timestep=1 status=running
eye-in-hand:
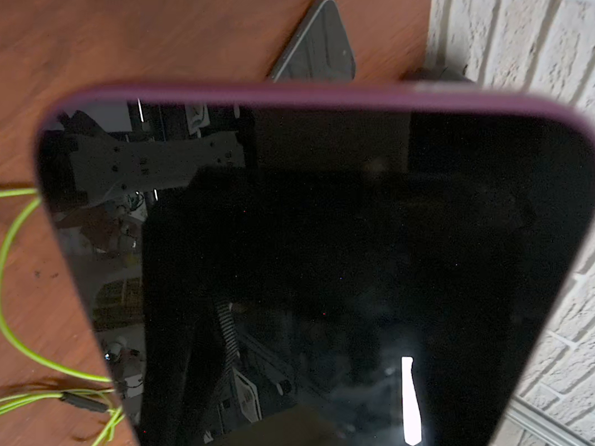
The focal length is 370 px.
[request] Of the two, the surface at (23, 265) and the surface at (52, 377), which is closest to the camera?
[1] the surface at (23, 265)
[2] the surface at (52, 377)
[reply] 1
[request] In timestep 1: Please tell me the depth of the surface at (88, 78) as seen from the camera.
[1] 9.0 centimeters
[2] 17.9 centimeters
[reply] 2
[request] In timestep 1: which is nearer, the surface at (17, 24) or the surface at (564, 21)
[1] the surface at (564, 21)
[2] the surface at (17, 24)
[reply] 2
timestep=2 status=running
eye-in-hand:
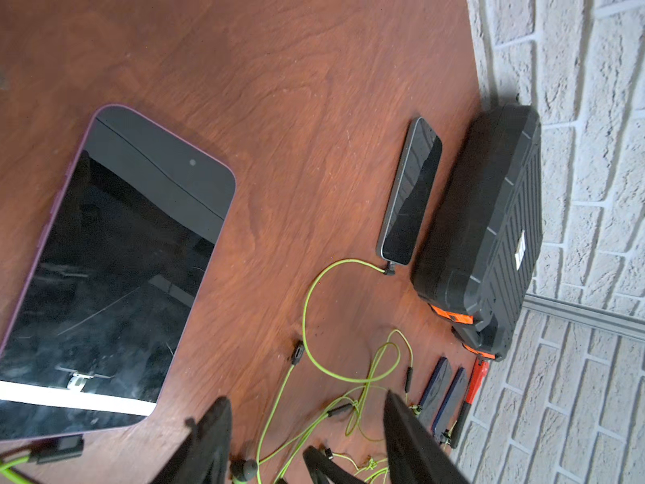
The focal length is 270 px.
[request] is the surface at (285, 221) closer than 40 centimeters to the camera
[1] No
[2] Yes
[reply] 2
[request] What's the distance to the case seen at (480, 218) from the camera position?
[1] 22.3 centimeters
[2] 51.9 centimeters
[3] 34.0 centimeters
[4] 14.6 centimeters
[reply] 3
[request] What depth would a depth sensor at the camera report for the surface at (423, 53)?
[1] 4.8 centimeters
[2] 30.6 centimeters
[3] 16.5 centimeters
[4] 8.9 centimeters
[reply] 2
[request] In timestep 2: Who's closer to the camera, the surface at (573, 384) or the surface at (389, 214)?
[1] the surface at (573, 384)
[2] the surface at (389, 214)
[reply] 2
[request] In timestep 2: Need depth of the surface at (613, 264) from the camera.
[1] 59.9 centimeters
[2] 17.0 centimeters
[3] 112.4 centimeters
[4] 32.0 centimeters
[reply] 1
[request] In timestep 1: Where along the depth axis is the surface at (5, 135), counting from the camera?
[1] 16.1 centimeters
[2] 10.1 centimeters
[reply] 1
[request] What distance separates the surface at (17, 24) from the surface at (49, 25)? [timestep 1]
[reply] 1.1 centimeters
